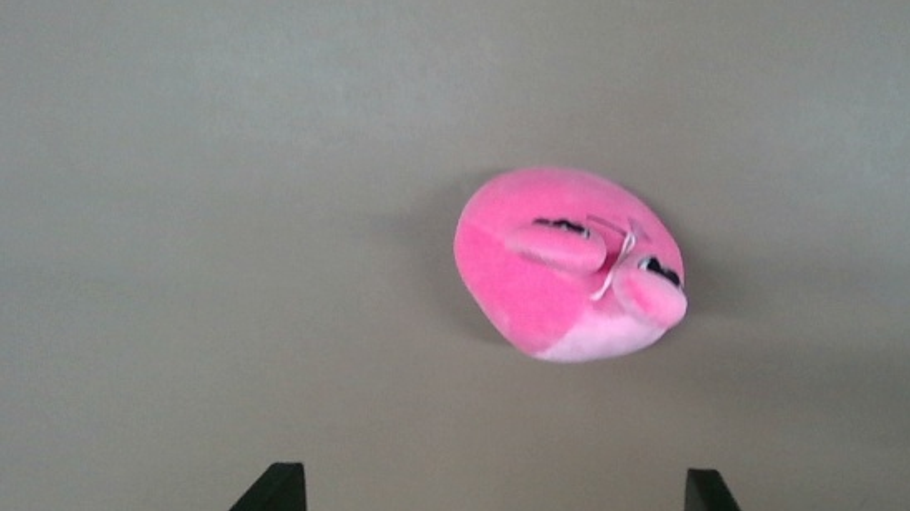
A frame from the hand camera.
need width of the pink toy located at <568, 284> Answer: Around 16.9 centimeters, I'd say.
